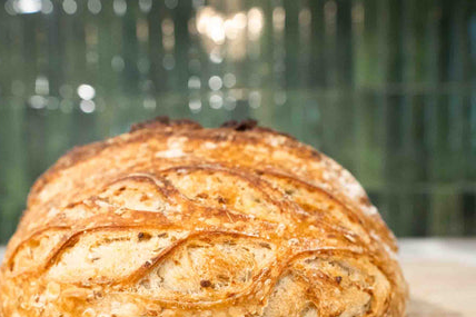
The golden brown crust is at a depth of 38.9cm.
The distance between the lens and the spot at pixel (179, 213) is 39.8cm.
The spot at pixel (278, 263) sits 38.9cm from the camera.
The range from the camera to the spot at pixel (290, 206) is 41.0cm.
The range from the camera to the spot at pixel (383, 288) is 41.9cm.
The segment joining the spot at pixel (179, 213) and the golden brown crust at (197, 261) has a length of 2.6cm.
